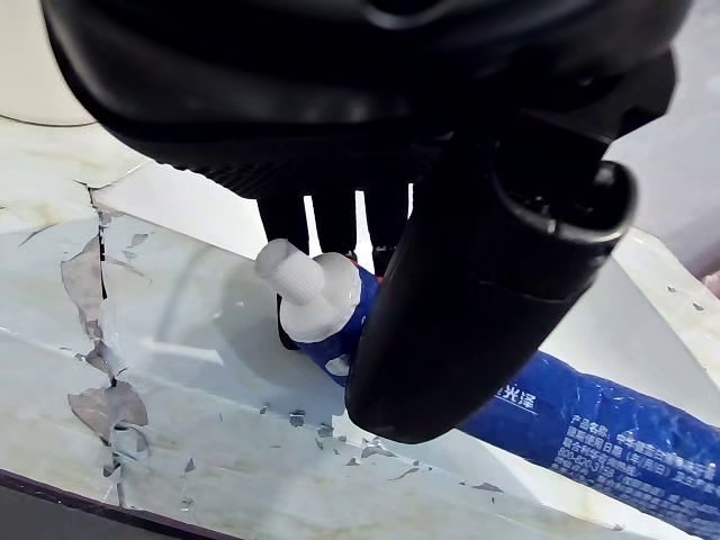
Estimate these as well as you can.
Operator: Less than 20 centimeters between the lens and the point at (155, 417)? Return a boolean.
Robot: True
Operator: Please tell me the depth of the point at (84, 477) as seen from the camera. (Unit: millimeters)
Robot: Around 149 millimeters.
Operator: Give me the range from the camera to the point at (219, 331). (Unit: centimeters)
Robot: Around 13.6 centimeters.
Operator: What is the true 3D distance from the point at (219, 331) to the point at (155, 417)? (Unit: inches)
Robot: Around 1.5 inches.
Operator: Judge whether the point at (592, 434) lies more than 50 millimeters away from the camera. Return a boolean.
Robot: True
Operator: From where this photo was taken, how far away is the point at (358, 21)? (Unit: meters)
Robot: Around 0.041 meters.
